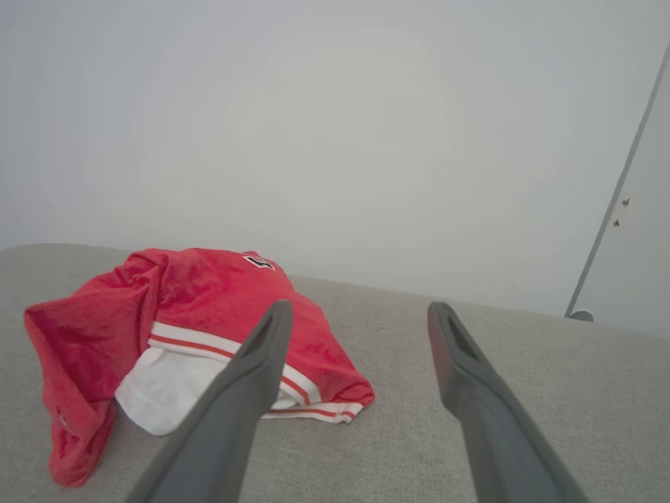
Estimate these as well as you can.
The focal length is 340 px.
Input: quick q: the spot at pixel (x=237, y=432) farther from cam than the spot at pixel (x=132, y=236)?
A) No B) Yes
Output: A) No
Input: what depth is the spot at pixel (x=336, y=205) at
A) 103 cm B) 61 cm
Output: B) 61 cm
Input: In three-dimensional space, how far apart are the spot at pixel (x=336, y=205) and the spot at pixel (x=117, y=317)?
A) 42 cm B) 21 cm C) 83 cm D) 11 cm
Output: A) 42 cm
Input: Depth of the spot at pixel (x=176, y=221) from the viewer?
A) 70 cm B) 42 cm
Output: A) 70 cm
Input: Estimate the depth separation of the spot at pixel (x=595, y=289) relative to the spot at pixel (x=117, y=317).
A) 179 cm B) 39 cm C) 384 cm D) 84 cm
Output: B) 39 cm
